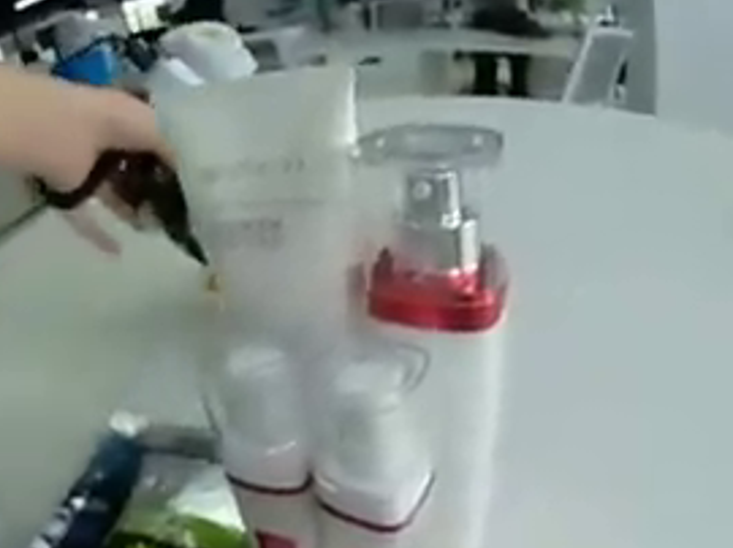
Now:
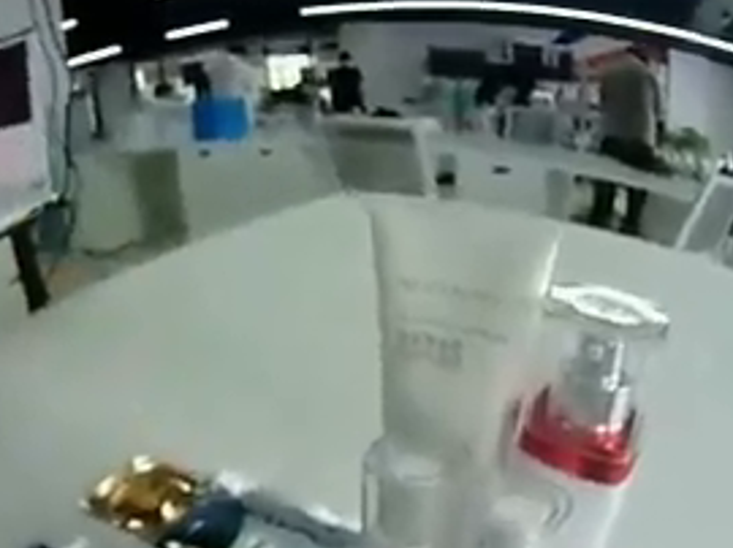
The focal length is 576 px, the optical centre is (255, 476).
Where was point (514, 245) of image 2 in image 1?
[311, 102]
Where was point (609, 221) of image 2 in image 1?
[495, 90]
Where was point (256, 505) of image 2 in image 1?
[151, 441]
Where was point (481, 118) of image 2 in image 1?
[346, 15]
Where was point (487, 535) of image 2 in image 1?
[343, 416]
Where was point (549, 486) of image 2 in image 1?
[405, 348]
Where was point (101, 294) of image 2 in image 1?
out of view
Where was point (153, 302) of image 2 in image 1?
[33, 267]
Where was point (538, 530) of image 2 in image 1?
[395, 396]
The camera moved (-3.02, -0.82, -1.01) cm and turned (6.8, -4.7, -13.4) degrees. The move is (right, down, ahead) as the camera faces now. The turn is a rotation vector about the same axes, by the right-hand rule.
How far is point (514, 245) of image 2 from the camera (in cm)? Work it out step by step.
Same point in image 1: (311, 102)
Lens distortion: too large to triangulate
Depth ~ 14.4 cm
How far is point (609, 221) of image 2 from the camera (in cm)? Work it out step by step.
Same point in image 1: (495, 90)
Lens distortion: too large to triangulate
Depth ~ 341.5 cm
